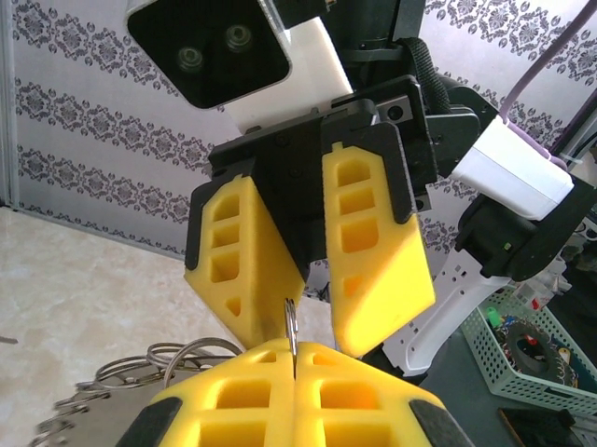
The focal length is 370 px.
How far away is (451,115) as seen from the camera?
0.736 feet

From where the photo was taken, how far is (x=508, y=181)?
1.044ft

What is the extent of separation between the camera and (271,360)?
8.2cm

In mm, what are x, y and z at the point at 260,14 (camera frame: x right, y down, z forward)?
(-10, -67, 115)

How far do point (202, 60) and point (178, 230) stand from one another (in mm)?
725

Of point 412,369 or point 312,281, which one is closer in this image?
point 412,369

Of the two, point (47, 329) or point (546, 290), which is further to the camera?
point (546, 290)

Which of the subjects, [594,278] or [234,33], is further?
[594,278]

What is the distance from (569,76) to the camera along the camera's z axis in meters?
0.629

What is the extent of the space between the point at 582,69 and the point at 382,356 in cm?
59.4

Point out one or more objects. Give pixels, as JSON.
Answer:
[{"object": "green mesh basket", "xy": [485, 340]}, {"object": "keyring", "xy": [291, 321]}]

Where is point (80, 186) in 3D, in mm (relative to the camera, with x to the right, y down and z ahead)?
(-442, -83, 761)

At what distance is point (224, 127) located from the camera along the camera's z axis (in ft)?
2.260

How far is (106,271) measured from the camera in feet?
2.197

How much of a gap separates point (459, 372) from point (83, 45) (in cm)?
95.4

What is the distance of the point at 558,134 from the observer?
0.683 m

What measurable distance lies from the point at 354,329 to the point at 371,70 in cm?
16.2

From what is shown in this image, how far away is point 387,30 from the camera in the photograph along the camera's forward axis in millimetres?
193
